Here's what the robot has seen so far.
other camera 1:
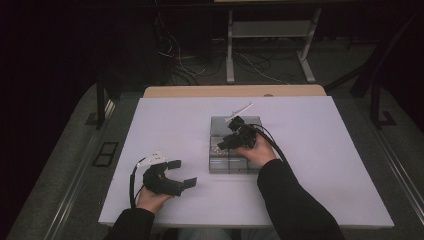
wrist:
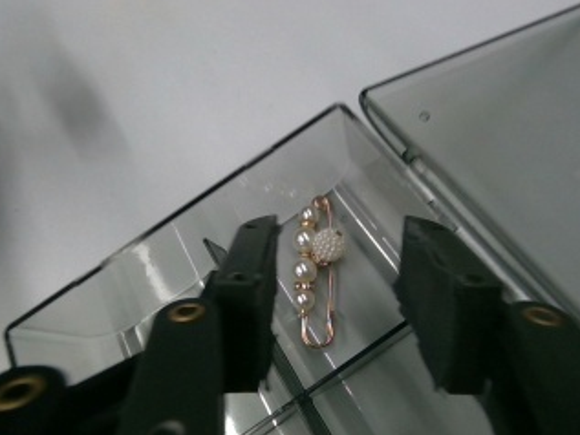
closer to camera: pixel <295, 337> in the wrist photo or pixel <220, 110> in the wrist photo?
Pixel <295, 337> in the wrist photo, I think.
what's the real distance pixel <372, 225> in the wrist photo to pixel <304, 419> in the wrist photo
My estimate is 7.1 cm.
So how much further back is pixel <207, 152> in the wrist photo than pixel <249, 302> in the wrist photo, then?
11.2 cm, approximately.
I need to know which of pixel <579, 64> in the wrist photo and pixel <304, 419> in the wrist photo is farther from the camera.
Pixel <579, 64> in the wrist photo, by depth.
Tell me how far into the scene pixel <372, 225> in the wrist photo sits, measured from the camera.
14.9 cm from the camera.
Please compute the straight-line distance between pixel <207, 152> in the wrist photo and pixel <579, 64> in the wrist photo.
My estimate is 15.9 cm.
